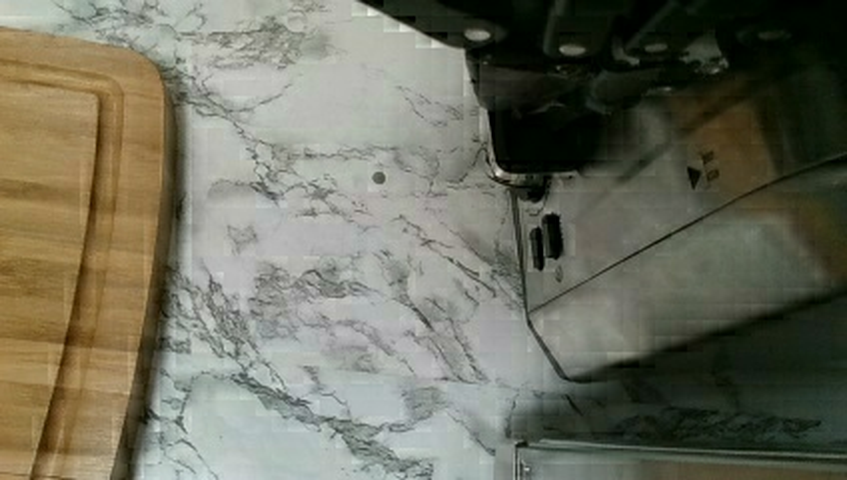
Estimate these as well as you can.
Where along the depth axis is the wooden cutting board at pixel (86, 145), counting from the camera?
24.2 cm
